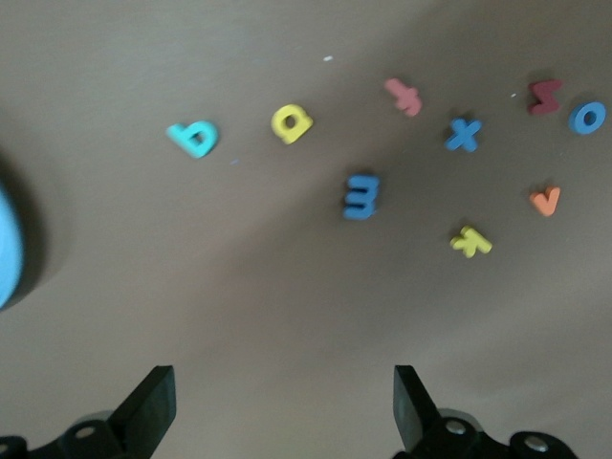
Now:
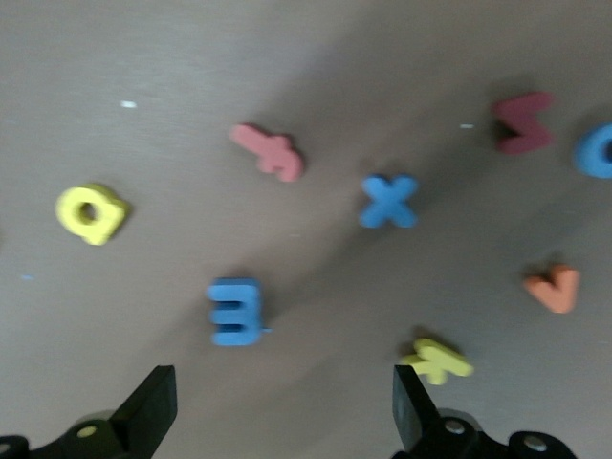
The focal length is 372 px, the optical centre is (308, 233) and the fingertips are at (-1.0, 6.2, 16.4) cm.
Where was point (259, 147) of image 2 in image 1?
[400, 93]
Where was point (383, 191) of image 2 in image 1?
[462, 128]
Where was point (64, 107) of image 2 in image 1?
[290, 55]
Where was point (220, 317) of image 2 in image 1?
[352, 199]
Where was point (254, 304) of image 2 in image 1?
[374, 192]
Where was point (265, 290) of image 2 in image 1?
[381, 183]
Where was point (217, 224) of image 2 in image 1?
[362, 138]
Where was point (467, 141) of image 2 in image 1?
[512, 103]
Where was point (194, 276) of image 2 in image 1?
[341, 171]
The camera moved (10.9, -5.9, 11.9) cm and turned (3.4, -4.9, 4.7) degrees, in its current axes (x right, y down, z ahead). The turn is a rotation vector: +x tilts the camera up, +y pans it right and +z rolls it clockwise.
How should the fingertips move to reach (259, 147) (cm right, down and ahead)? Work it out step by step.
Match in image 1: (400, 93)
Lens distortion: small
Without the rotation = (400, 93) rotated by (-3.4, 4.9, -4.7) degrees = (421, 106)
Shift in x = 421 - 259 = 162 px
Pixels from centre = 421 - 308 = 113 px
Depth = (focal length × move right - pixels from centre × move ahead) / shift = (372 × 10.9 - 113 × 11.9) / 162 = (4054.8 - 1344.7) / 162 = 2710.1 / 162 = 16.7 cm
Right of the camera = (x - centre x) × depth / focal length = (259 - 308) × 16.7 / 372 = -2.2 cm
Down from the camera = (y - centre y) × depth / focal length = (147 - 233) × 16.7 / 372 = -3.9 cm
Offset = (right, down, depth) - fingertips = (-2.2, -3.9, 16.7) - (-1.0, 6.2, 16.4) = (-1.2, -10.1, 0.3) cm
Between the fingers? no
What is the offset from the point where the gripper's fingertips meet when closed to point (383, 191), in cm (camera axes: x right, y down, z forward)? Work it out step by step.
Match in image 1: (462, 128)
Lens distortion: small
Without the rotation = (462, 128) rotated by (-3.4, 4.9, -4.7) degrees = (489, 134)
Shift in x = 489 - 383 = 106 px
Pixels from centre = 489 - 308 = 181 px
Depth = (focal length × move right - pixels from centre × move ahead) / shift = (372 × 10.9 - 181 × 11.9) / 106 = (4054.8 - 2153.9) / 106 = 1900.9 / 106 = 17.9 cm
Right of the camera = (x - centre x) × depth / focal length = (383 - 308) × 17.9 / 372 = 3.6 cm
Down from the camera = (y - centre y) × depth / focal length = (191 - 233) × 17.9 / 372 = -2.0 cm
Offset = (right, down, depth) - fingertips = (3.6, -2.0, 17.9) - (-1.0, 6.2, 16.4) = (4.6, -8.2, 1.5) cm
Between the fingers? no
